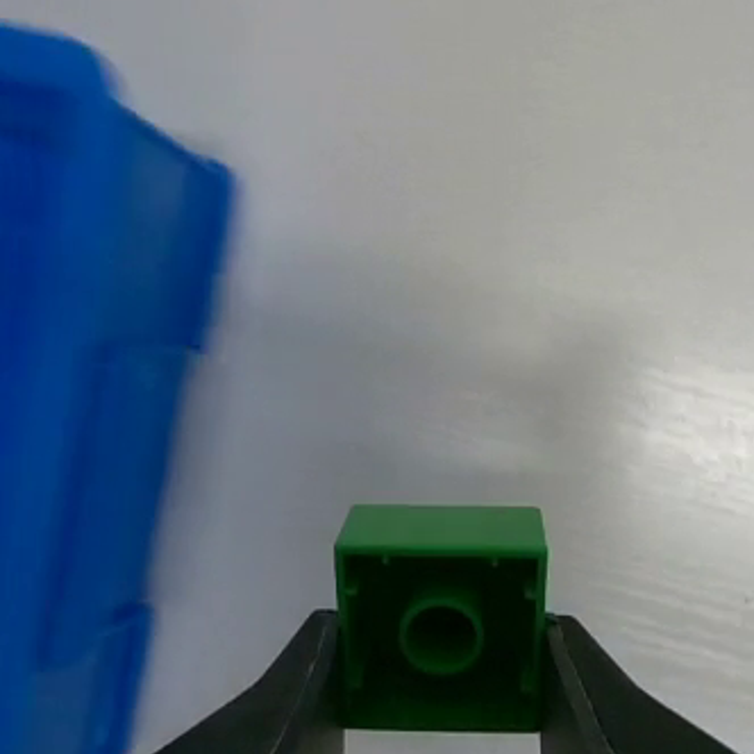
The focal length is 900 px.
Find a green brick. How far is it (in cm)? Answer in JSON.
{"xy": [441, 582], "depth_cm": 14.0}
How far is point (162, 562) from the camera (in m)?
0.27
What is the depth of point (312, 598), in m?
0.27
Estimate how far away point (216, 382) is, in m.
0.27
